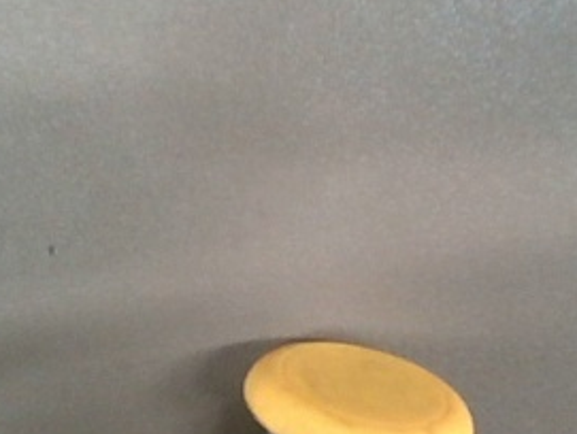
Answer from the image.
<question>What distance is there between the spot at pixel 286,411 and the spot at pixel 486,3 in centimeters? A rough figure will do.</question>
<answer>~8cm</answer>
<question>How far does the camera sit from the button at pixel 358,409 in centimeters? A rough figure will do.</question>
<answer>Looks like 13cm.</answer>
<question>Depth to the spot at pixel 254,222, please. Report lengths in centimeters. A rough figure will do.</question>
<answer>About 15cm from the camera.</answer>
<question>How far is the spot at pixel 486,3 from me, looking through this camera in centimeters? A rough figure will do.</question>
<answer>Looks like 14cm.</answer>
<question>What is the distance between the camera and the spot at pixel 286,164 in centimeters? A rough figure will do.</question>
<answer>Approximately 15cm.</answer>
